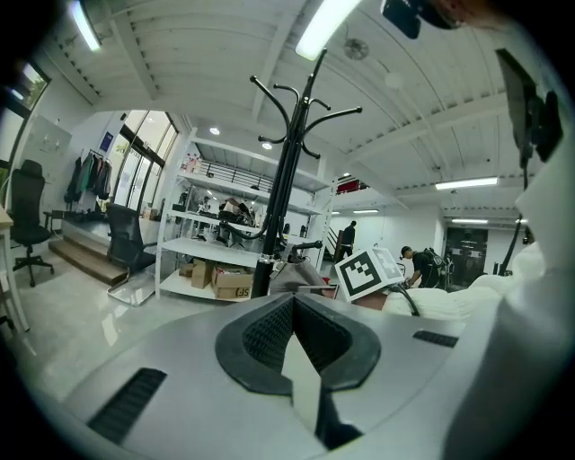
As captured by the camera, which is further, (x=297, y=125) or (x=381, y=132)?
(x=381, y=132)

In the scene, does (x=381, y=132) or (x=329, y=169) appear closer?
(x=381, y=132)

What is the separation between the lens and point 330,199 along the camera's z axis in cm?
185.0

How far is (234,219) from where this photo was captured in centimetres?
163.1

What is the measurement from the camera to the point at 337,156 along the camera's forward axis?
2.401 meters

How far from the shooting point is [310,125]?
0.364 metres

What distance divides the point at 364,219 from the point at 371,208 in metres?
0.474

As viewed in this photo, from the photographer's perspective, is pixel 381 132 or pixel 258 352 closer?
pixel 258 352

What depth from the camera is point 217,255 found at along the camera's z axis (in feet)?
4.552

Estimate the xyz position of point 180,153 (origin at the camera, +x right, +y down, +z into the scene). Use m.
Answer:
(-4.970, -3.424, 4.706)

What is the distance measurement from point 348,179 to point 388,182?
2.070m

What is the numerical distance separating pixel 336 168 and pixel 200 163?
2.300 metres

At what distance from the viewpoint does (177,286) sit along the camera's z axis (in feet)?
3.890

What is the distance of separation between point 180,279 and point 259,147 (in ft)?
8.400

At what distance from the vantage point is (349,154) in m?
2.374

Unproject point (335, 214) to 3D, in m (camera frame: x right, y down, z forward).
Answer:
(2.011, -0.605, 5.690)

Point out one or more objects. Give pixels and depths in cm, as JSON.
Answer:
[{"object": "rack", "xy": [285, 189], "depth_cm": 36.1}]

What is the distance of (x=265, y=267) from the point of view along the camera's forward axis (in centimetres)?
35.3
